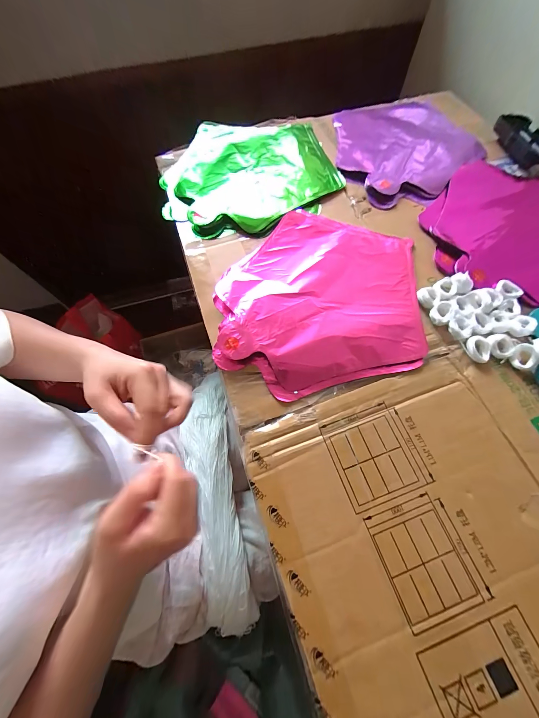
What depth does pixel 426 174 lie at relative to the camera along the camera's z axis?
413 millimetres

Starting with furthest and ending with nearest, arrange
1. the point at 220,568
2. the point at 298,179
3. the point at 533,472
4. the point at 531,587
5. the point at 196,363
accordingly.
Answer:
the point at 196,363 → the point at 298,179 → the point at 220,568 → the point at 533,472 → the point at 531,587

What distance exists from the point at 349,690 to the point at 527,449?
25.2 centimetres

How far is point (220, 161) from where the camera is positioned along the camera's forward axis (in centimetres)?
42.7

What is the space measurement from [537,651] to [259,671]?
57.9cm

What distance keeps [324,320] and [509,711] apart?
0.335m

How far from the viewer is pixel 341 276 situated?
13.05 inches

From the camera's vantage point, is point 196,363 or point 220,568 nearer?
point 220,568

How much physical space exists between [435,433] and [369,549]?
125 millimetres

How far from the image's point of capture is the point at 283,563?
23.0cm

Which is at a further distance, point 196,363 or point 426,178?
point 196,363

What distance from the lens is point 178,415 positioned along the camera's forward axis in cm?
26.2

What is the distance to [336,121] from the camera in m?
0.485

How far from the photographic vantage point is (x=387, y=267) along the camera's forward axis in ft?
1.100

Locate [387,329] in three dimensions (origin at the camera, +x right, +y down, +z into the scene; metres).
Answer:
(0.132, -0.033, 0.299)

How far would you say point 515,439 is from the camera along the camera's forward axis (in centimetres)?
25.9

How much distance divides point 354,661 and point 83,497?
0.897ft

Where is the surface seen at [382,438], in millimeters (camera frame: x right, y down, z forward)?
(112, 79, 265)

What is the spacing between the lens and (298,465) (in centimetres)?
25.7

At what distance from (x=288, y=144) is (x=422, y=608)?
0.607m

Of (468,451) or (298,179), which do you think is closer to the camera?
(468,451)

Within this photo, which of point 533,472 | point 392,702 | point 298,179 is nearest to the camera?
point 392,702

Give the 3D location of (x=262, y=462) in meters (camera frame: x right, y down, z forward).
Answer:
(-0.007, 0.101, 0.261)
